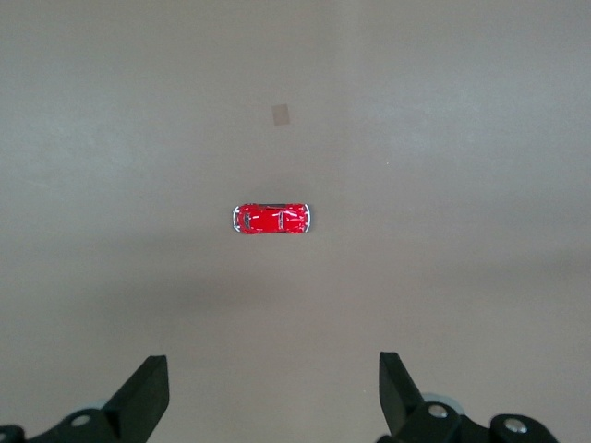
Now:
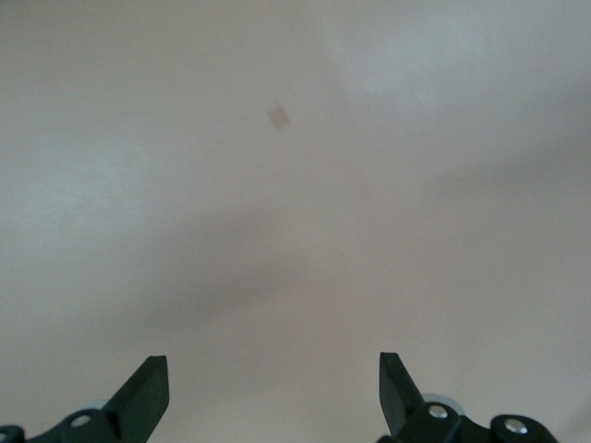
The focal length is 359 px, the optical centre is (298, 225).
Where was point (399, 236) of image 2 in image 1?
[358, 259]
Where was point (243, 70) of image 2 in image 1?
[262, 61]
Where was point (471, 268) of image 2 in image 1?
[415, 310]
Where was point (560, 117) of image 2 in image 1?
[529, 195]
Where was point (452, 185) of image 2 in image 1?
[420, 226]
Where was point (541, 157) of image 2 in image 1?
[504, 226]
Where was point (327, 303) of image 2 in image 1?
[272, 302]
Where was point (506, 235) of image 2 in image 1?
[455, 289]
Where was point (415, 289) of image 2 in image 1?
[358, 314]
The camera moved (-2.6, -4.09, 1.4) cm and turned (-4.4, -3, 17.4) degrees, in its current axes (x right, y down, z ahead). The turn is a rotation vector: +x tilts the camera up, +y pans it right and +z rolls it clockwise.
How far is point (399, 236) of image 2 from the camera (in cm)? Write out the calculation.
Same point in image 1: (358, 259)
Lens distortion: small
With the camera's turn undone = (358, 259) rotated by (4.4, 3, -17.4) degrees = (380, 209)
Disparity in y = 209 - 236 = -27 px
Pixels from centre = 209 - 225 = -16 px
Depth = (focal length * move down - pixels from centre * move ahead) / disparity = (359 * (-4.09) - (-16) * 1.4) / (-27) = (-1468.31 - (-22.4)) / (-27) = -1445.91 / (-27) = 53.6 cm
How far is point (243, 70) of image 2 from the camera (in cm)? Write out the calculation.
Same point in image 1: (262, 61)
Lens distortion: small
With the camera's turn undone = (262, 61) rotated by (4.4, 3, -17.4) degrees = (227, 45)
Disparity in y = 45 - 70 = -25 px
Pixels from centre = 45 - 225 = -180 px
Depth = (focal length * move down - pixels from centre * move ahead) / disparity = (359 * (-4.09) - (-180) * 1.4) / (-25) = (-1468.31 - (-252)) / (-25) = -1216.31 / (-25) = 48.7 cm
